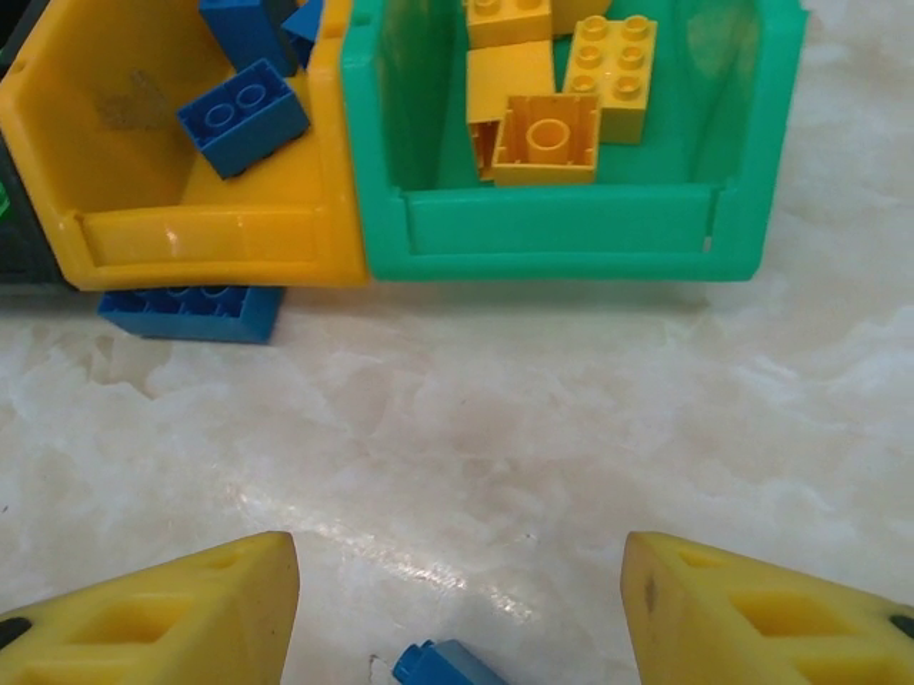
Input: To place a cup beside the blue brick at [252, 114] on the side away from the orange-yellow brick at [610, 60], should it go right or left of the blue brick at [252, 114] in the image?
1) left
2) right
Output: 1)
Input: If a printed copy of the photo were rotated by 180 degrees twice, where would the green bin at [677, 206] be, right or left?
1) right
2) left
Output: 1)
Input: To keep the part of the green bin at [677, 206] in the shot while discarding one half, right or left, which half goes?
1) right
2) left
Output: 2)
